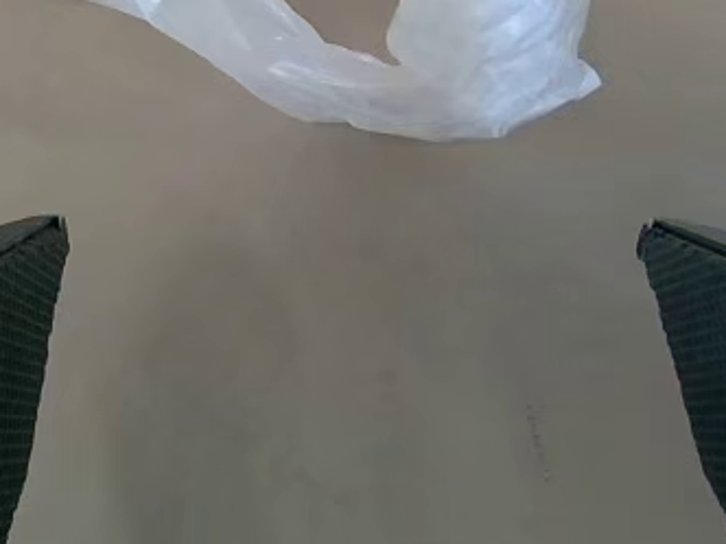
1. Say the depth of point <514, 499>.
113 mm
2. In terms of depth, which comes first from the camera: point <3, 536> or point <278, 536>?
Point <3, 536>
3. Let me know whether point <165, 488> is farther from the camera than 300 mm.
Nope
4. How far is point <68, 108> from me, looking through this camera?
143 mm
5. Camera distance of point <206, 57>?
146 mm
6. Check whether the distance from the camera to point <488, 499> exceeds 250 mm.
Nope
